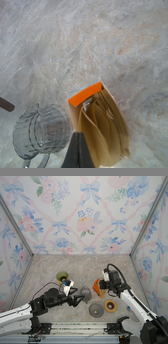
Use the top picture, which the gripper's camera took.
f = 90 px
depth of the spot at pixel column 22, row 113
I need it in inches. The spot at pixel column 22, row 113 sits about 12.1 in away.
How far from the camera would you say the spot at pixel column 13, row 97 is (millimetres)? The depth is 337 mm.
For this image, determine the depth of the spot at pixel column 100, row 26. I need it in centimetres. Somewhere near 27.7 cm.
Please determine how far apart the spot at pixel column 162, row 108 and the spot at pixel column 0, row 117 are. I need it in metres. About 0.499 m.
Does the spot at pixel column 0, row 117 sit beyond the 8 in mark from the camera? yes
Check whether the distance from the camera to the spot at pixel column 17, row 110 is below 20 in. yes
